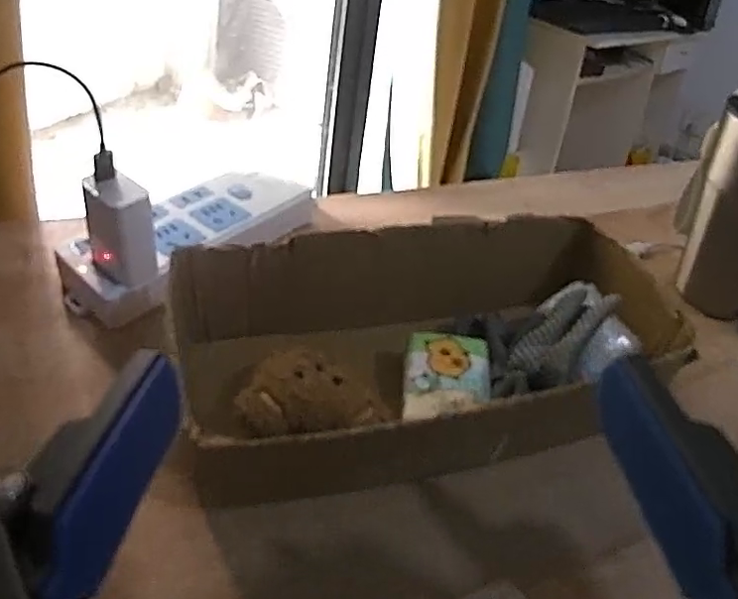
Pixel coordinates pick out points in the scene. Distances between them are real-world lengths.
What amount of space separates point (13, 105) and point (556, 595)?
1.726 ft

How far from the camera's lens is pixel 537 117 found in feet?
4.205

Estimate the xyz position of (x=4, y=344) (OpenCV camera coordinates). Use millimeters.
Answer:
(-222, 35, 325)

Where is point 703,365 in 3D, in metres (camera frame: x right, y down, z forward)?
(0.229, 0.053, 0.375)

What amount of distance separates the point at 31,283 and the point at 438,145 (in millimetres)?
852

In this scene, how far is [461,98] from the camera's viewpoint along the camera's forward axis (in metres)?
1.072

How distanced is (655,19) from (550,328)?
147.1 cm

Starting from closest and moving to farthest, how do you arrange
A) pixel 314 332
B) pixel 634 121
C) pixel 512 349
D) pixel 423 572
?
1. pixel 423 572
2. pixel 512 349
3. pixel 314 332
4. pixel 634 121

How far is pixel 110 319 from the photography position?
1.135 ft

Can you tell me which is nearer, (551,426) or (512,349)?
(551,426)

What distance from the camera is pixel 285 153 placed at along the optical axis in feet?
5.320

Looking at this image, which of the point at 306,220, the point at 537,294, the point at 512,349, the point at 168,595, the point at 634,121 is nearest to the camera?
the point at 168,595

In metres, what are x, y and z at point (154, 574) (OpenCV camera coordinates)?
(-0.094, 0.125, 0.240)

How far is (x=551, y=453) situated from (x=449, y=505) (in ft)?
0.222

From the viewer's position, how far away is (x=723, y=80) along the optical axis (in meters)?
1.768

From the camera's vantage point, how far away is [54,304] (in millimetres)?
359

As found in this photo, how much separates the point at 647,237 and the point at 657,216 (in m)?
0.049

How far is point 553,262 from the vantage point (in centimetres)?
39.2

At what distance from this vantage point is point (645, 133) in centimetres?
183.1

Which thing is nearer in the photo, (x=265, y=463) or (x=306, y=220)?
(x=265, y=463)

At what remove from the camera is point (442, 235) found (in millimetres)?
354

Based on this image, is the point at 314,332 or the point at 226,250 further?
the point at 314,332

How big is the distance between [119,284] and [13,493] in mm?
292
